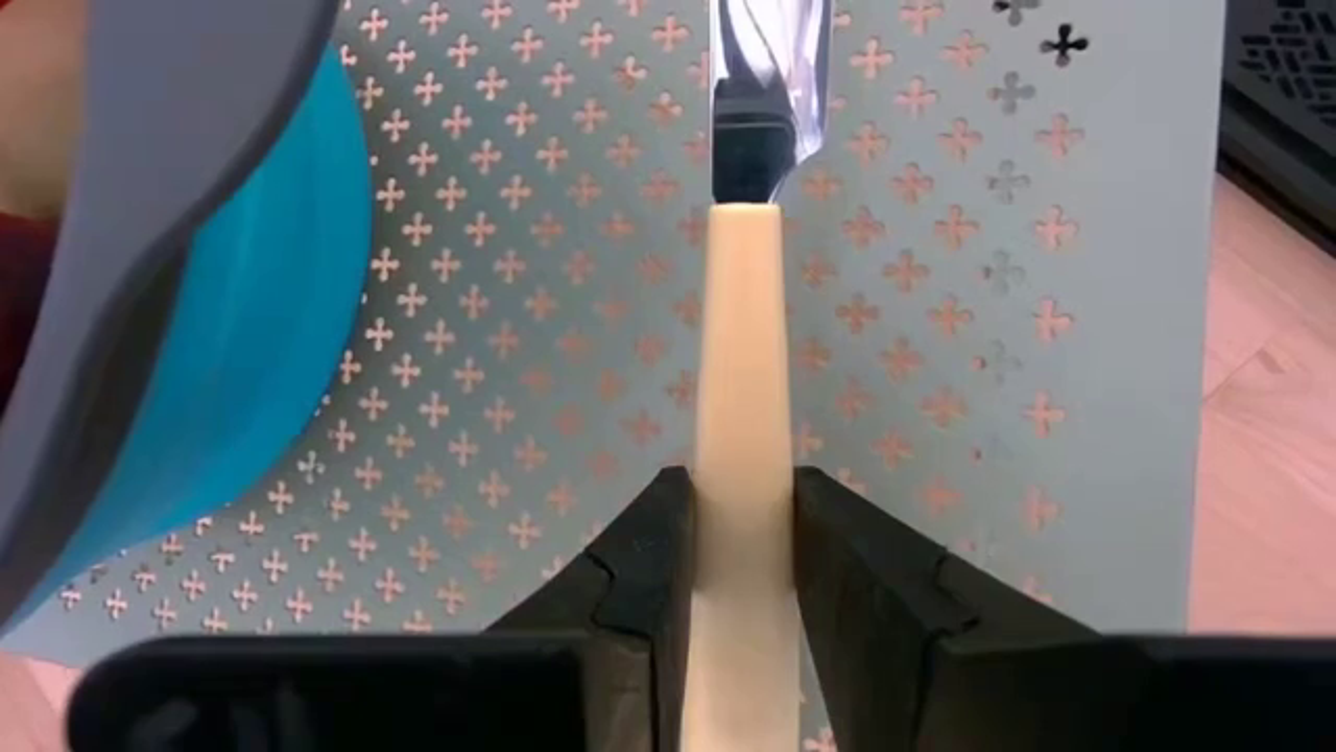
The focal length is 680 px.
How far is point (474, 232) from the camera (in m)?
0.14
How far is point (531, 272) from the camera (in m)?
0.14
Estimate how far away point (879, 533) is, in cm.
8.0
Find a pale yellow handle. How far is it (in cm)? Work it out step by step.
Pixel: (740, 717)
Edges: (694, 478), (792, 478)
Size in the image = 792 − 694 = 98 px
Actual size ≈ 1.5 cm
Distance from the camera = focal length × actual size / size in the image = 680 × 1.5 / 98 = 10.4 cm
